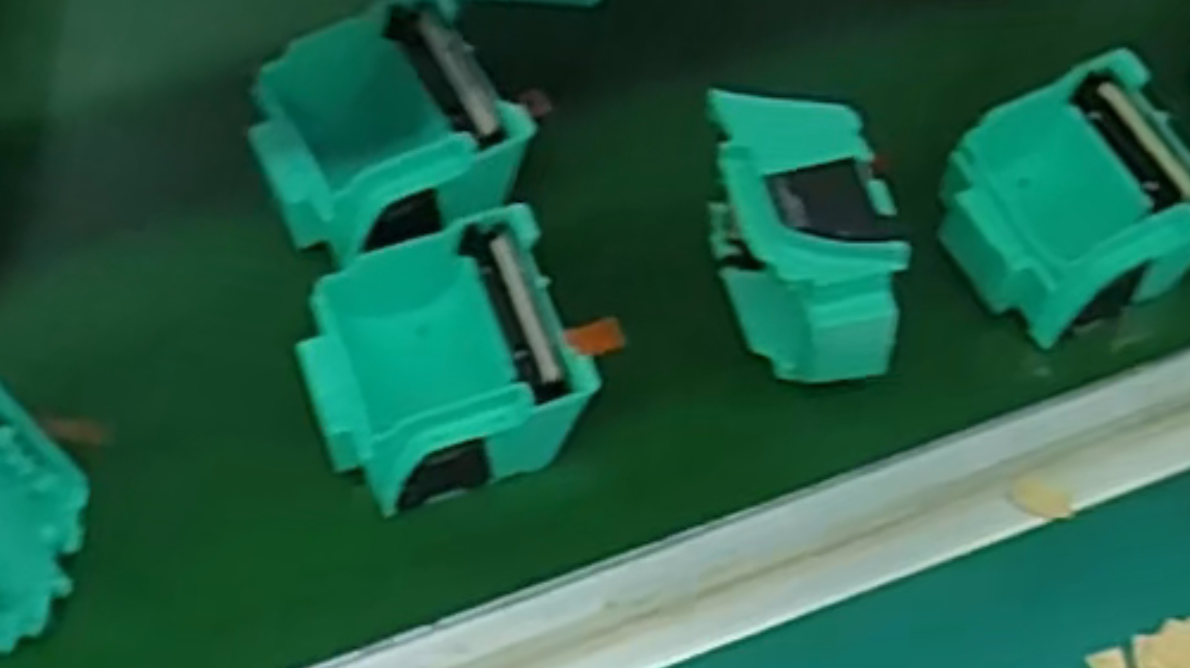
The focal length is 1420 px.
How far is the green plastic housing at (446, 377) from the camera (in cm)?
44.9
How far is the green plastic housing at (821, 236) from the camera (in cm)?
44.5
